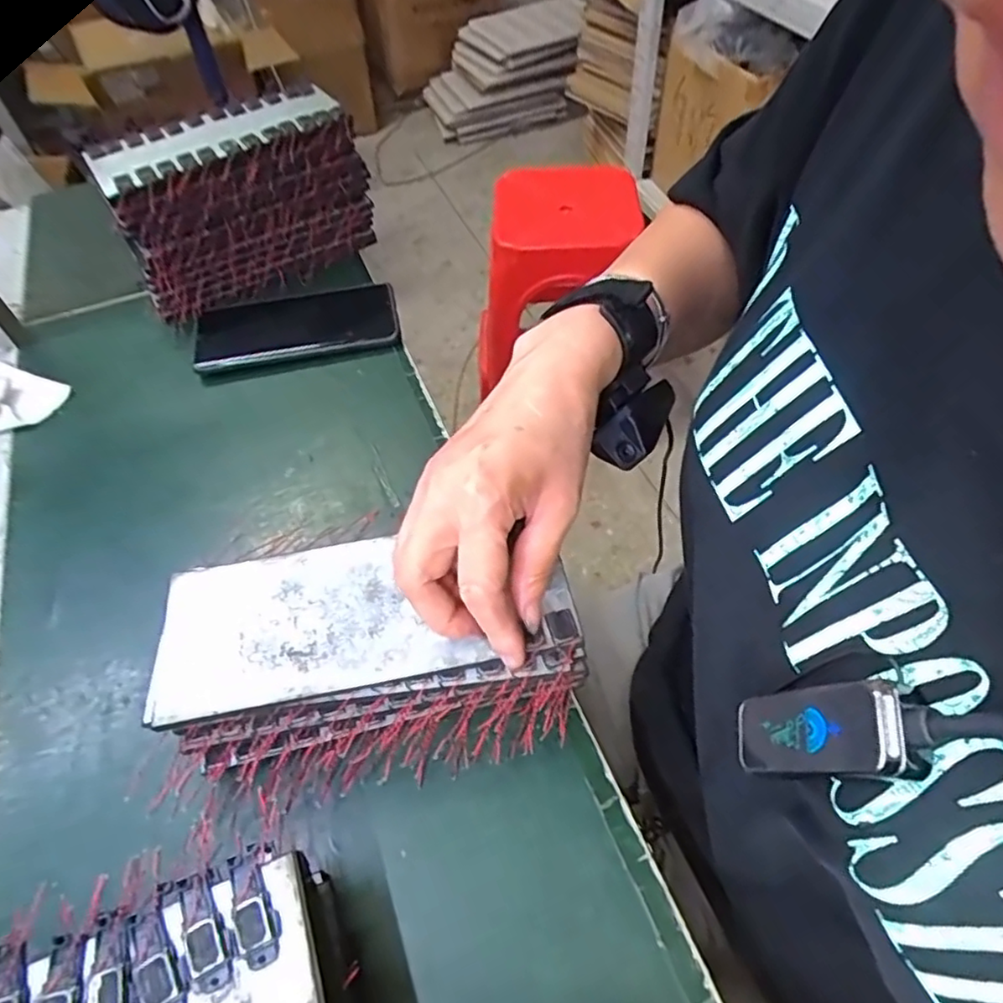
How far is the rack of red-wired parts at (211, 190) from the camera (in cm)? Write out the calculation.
Edges: (120, 232), (354, 136)
Actual size ≈ 21.9 cm
Size in pixels = √((354 - 120)² + (232 - 136)²) = 253 px
Focal length ≈ 640 px
Depth = focal length × actual size / size in pixels = 640 × 21.9 / 253 = 55.4 cm
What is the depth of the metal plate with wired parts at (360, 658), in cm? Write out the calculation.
Edges: (142, 717), (580, 633)
Actual size ≈ 23.1 cm
Size in pixels = √((580 - 142)² + (717 - 633)²) = 446 px
Depth = focal length × actual size / size in pixels = 640 × 23.1 / 446 = 33.1 cm
